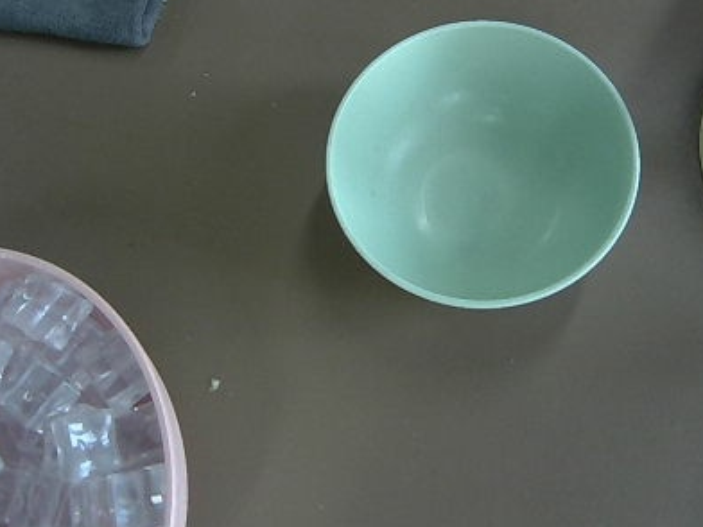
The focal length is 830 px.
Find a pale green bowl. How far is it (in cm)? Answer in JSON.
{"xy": [485, 144], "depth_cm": 40.8}
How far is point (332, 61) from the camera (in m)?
0.452
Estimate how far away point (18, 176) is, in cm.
45.2
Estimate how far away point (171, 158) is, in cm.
44.3
